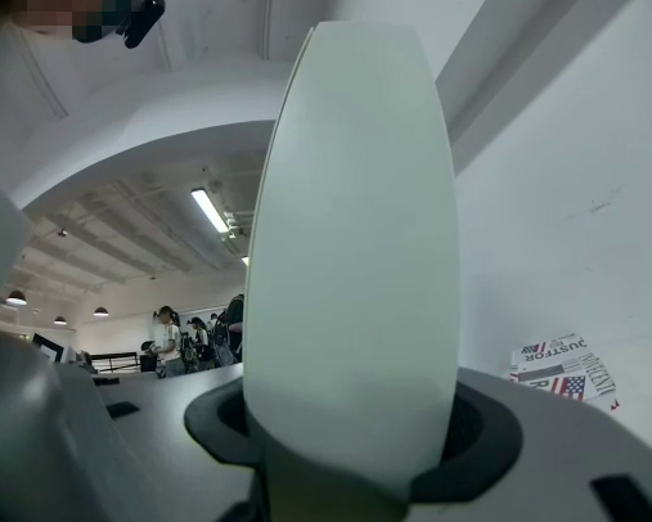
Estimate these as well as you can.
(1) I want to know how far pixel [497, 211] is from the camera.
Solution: 39.8 centimetres
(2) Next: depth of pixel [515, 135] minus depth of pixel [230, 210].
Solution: -277.7 centimetres
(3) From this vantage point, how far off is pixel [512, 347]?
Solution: 37.8 centimetres
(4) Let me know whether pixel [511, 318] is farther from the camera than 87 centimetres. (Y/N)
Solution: N
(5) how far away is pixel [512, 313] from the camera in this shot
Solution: 38.2 centimetres
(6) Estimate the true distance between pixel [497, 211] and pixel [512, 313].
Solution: 29.0 centimetres
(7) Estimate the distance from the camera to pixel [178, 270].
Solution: 470.9 centimetres
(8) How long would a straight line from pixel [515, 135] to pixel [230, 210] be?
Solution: 347.4 centimetres
